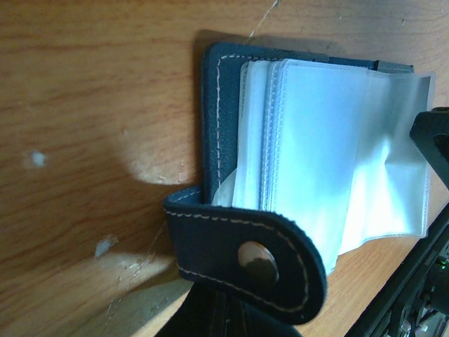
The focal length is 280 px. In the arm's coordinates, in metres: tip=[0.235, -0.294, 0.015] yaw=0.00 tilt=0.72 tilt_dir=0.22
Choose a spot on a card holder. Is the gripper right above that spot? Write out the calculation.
Card holder: pixel (208, 234)
Where the gripper would land: (215, 261)
Offset right in the image: about -0.017 m
Offset up in the image: about 0.026 m
Image right, in the arm's axes = (cos(yaw), sin(yaw)) = (cos(0.00), sin(0.00)) = (1.000, 0.000)
Image up, in the arm's axes = (-sin(yaw), cos(yaw)) = (0.000, 1.000)
Move = offset right * image right + offset up * image up = -0.017 * (1.000, 0.000) + 0.026 * (0.000, 1.000) = (-0.017, 0.026) m
Target = tip + move = (0.235, -0.294) + (-0.017, 0.026) = (0.218, -0.268) m
Distance to move = sqrt((-0.017)^2 + 0.026^2) = 0.031 m
Lined up (within 0.02 m)? 0.031 >= 0.02, so no
